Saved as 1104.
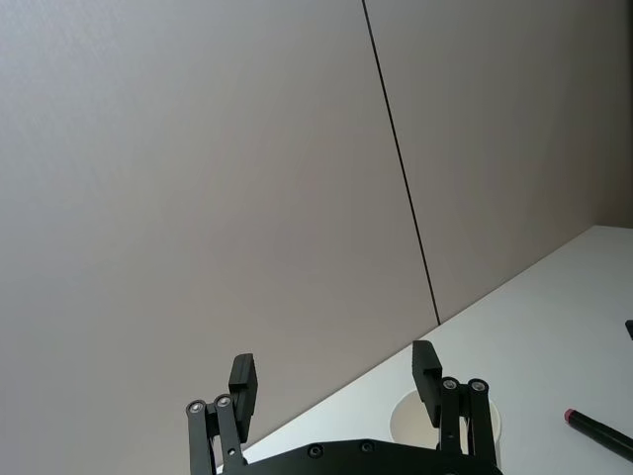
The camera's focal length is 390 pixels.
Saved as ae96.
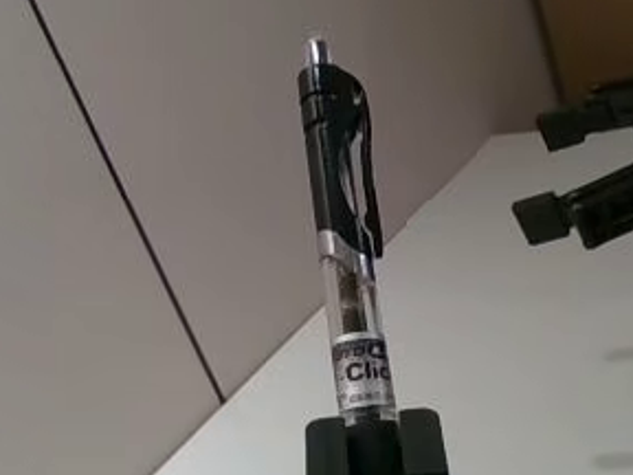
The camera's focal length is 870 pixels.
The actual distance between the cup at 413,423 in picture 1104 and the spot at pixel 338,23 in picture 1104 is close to 47.6 centimeters.
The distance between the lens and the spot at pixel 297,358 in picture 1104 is 55.7 centimeters.
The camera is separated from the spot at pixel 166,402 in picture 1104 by 48.3 centimeters.
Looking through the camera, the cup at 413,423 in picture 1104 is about 34.4 centimeters away.
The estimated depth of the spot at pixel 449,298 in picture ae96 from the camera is 62.0 centimeters.
